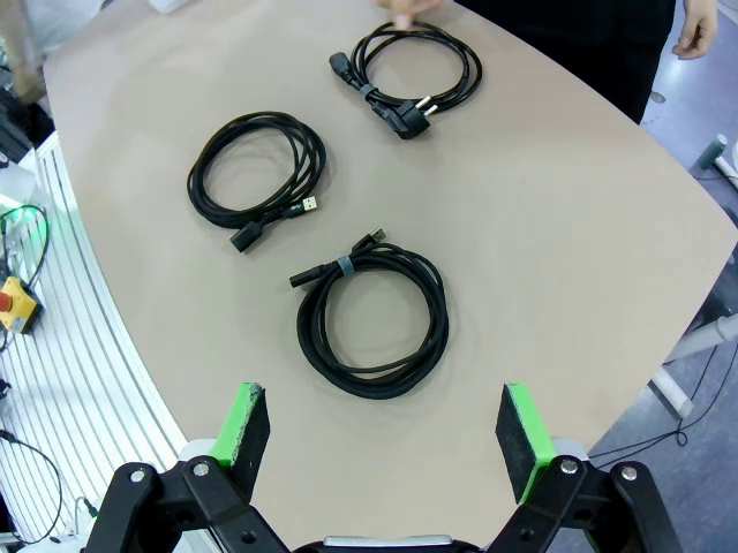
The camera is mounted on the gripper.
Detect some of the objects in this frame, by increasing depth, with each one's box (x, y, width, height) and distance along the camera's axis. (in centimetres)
- coiled black power cord: [291, 229, 158, 171]; 33.9 cm
- coiled black power cord: [330, 22, 153, 117]; 40.0 cm
- coiled black power cord: [188, 112, 138, 139]; 40.8 cm

